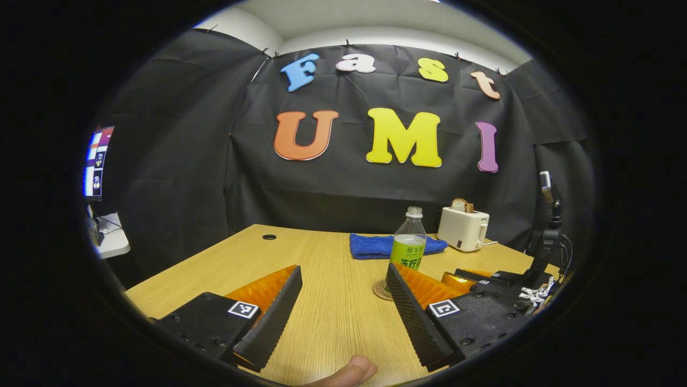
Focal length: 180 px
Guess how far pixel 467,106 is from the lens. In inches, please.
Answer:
Approx. 22.8 in.
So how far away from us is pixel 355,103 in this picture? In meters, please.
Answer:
Approx. 0.642 m.
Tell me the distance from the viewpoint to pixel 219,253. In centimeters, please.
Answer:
Approx. 34.0 cm.
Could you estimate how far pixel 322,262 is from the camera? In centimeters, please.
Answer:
Approx. 39.4 cm.
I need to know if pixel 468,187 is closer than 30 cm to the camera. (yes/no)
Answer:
No.
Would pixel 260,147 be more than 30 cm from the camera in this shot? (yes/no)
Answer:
Yes.
